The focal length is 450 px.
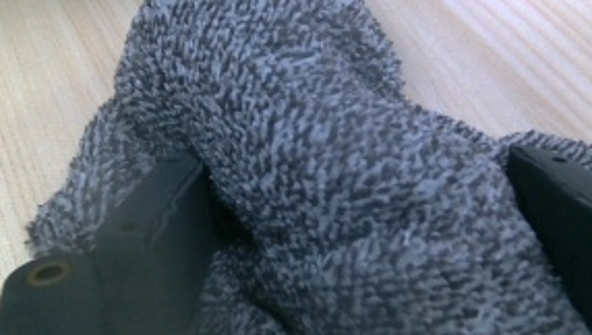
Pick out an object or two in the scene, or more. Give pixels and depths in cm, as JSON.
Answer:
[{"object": "crumpled grey terry cloth", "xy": [297, 56], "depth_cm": 8.8}]

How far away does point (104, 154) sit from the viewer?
0.097 metres

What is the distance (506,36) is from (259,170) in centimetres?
9.5

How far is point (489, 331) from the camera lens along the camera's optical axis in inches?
2.68

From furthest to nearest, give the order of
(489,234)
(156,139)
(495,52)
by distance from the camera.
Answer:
(495,52)
(156,139)
(489,234)

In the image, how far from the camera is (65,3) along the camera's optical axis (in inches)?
5.78

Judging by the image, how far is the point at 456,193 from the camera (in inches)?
3.03

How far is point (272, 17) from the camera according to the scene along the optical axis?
0.092 meters

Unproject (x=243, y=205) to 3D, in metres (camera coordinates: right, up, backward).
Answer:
(-0.010, -0.007, -0.085)

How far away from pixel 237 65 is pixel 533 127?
3.22 inches

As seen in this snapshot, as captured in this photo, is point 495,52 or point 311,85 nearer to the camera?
point 311,85

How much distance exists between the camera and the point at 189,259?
0.080 metres

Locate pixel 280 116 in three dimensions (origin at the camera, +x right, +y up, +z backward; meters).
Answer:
(-0.003, 0.009, -0.082)

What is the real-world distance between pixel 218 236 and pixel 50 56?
87 millimetres

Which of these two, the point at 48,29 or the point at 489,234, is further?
the point at 48,29

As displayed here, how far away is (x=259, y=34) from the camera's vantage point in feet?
0.295

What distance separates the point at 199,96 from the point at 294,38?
0.022 metres

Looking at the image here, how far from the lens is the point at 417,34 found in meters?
0.134
